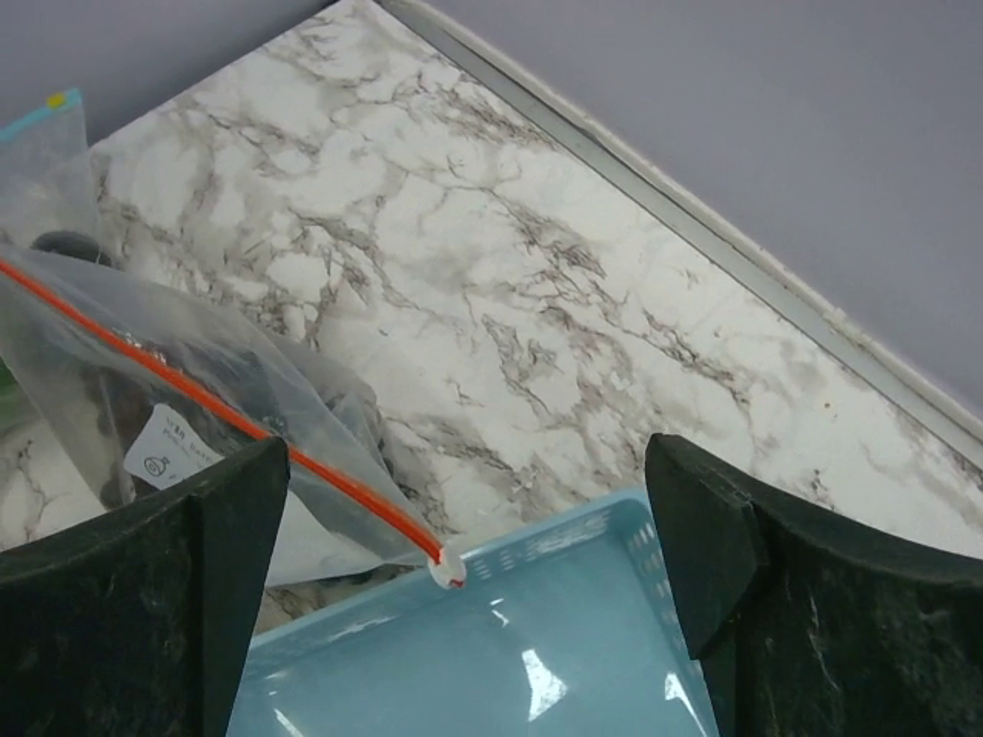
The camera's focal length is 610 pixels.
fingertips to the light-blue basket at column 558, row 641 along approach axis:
26 mm
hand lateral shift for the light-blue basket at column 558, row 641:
Right by 46 mm
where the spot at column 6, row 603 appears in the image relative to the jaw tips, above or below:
Below
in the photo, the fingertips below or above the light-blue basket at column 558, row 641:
Above
